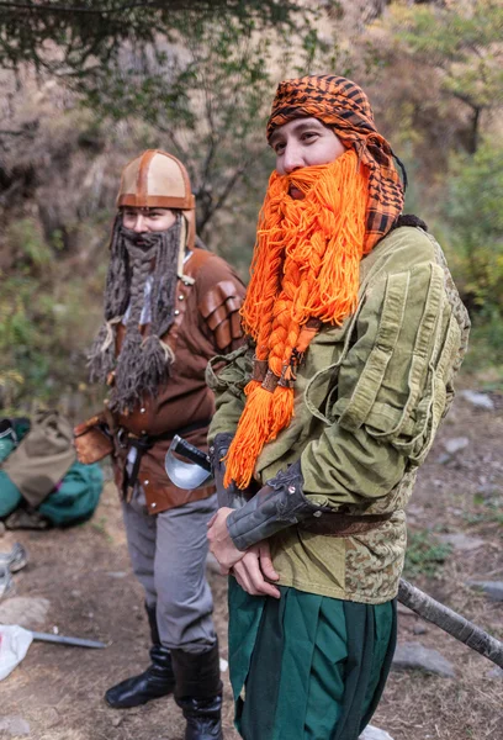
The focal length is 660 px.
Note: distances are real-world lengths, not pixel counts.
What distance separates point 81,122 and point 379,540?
21.6ft

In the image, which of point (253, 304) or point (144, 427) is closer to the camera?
point (253, 304)

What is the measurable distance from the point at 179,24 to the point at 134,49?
47 centimetres

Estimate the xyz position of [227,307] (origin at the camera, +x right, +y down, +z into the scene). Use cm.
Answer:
(-10, -25, 267)

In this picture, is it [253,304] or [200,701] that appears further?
[200,701]

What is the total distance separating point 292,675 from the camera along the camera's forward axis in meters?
1.66

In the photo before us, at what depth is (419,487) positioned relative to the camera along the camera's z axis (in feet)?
16.7

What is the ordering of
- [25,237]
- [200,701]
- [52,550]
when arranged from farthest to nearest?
1. [25,237]
2. [52,550]
3. [200,701]

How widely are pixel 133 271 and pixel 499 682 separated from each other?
7.77 feet

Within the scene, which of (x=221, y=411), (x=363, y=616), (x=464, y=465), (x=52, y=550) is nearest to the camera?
(x=363, y=616)

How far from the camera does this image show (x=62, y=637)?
138 inches

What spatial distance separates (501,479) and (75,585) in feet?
10.3

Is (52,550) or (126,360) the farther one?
(52,550)

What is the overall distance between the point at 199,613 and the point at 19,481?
239 centimetres

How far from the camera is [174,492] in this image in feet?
8.68

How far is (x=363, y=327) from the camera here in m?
1.53

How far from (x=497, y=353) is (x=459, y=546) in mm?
4284

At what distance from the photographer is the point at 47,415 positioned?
4992 mm

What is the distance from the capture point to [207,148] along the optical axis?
593 cm

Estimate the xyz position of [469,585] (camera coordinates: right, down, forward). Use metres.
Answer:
(1.18, 1.17, 3.58)

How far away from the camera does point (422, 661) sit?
9.98 feet

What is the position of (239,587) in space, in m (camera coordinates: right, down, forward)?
(-0.03, 0.61, 1.84)

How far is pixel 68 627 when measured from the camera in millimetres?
3676
